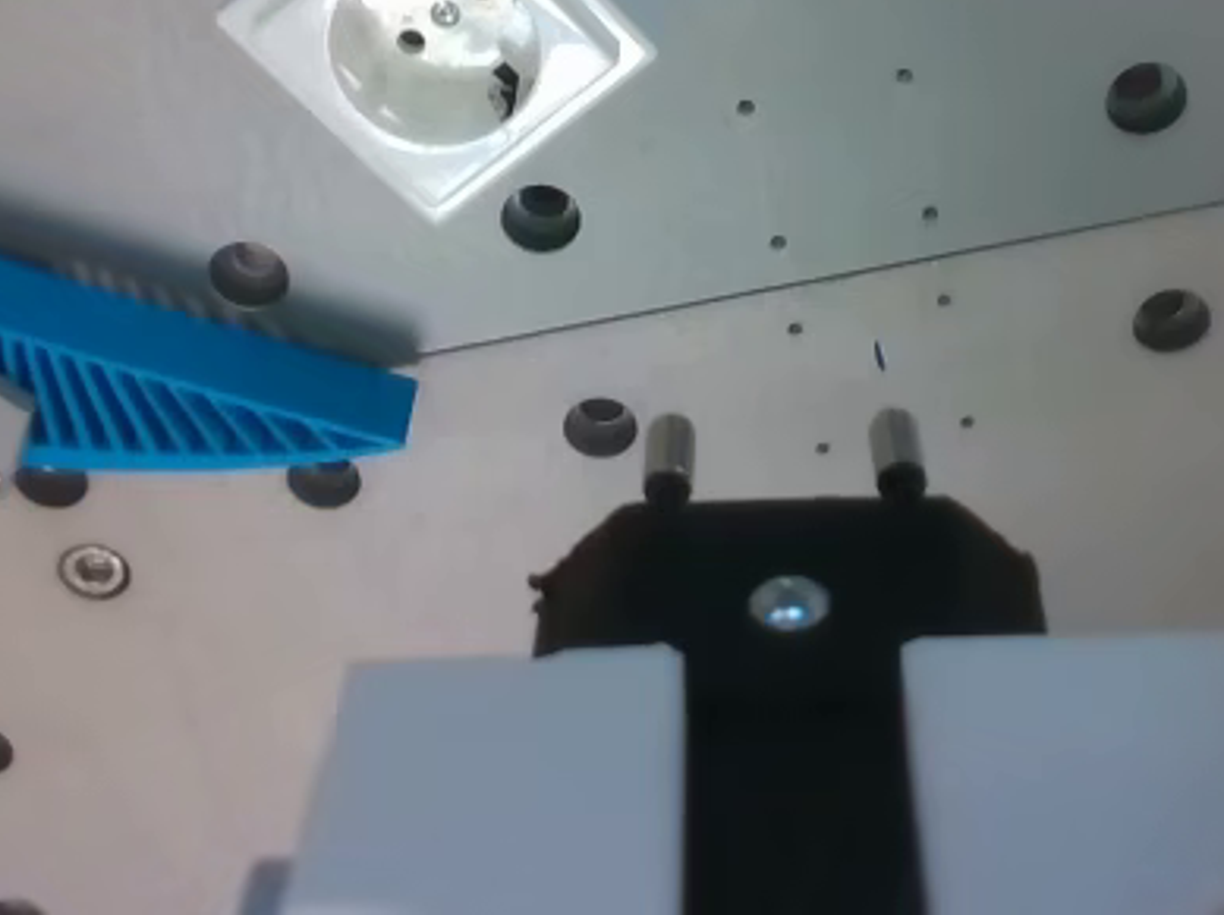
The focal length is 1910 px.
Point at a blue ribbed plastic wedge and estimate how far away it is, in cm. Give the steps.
Location: (133, 382)
Edge pixels: (93, 466), (143, 304)
Span in pixels = sqrt((143 - 93)^2 + (466 - 304)^2) = 170 px
True span: about 3.7 cm
Depth = focal length * true span / span in pixels = 1910 * 3.7 / 170 = 41.6 cm
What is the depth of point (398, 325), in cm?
45.5
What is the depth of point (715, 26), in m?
0.42
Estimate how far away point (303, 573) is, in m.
0.49
